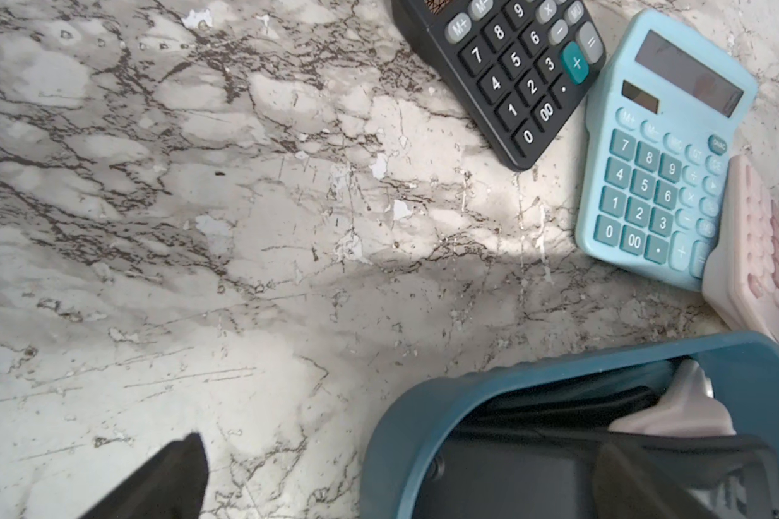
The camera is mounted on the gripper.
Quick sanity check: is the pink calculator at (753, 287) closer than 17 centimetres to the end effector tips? no
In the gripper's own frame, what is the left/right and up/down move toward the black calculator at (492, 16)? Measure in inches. right 2.0 inches and up 3.0 inches
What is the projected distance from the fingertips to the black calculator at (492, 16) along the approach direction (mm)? 192 millimetres
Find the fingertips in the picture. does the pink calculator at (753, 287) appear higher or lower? higher
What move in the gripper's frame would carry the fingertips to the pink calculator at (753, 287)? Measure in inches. right 8.6 inches, down 2.5 inches and forward 6.0 inches
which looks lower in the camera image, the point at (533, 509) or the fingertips the point at (533, 509)
